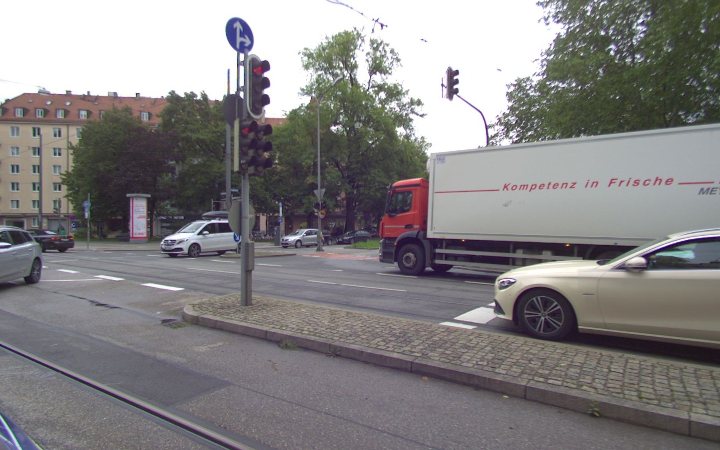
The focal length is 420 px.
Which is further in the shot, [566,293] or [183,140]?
[183,140]

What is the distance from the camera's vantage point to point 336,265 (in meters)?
16.6

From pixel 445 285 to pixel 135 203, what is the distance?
109 feet

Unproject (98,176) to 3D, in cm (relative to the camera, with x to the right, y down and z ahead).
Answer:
(-2557, -457, 3940)

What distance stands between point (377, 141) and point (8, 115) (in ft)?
203

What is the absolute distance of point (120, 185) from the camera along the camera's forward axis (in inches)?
1483

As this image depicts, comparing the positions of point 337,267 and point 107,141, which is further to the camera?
point 107,141

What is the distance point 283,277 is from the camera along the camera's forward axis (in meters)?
11.9

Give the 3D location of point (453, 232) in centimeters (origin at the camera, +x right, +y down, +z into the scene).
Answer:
(272, 22, 1238)

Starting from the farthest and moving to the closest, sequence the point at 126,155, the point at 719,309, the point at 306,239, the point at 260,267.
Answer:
the point at 126,155 → the point at 306,239 → the point at 260,267 → the point at 719,309

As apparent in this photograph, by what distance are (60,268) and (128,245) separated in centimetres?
2117

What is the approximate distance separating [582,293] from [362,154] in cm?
4947

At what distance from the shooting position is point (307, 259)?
19.9 meters

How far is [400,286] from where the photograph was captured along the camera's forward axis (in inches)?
402

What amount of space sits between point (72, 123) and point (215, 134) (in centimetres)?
3843

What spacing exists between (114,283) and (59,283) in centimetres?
155

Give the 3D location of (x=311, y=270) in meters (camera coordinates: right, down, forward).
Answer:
(-1.64, 1.50, 13.91)

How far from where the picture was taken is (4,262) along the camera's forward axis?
30.9ft

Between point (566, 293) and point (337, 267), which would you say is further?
point (337, 267)

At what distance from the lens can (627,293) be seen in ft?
16.4

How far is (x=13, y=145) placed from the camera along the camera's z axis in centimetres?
6250

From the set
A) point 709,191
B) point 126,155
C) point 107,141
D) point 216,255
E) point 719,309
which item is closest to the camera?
point 719,309

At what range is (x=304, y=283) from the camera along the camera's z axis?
1053 centimetres
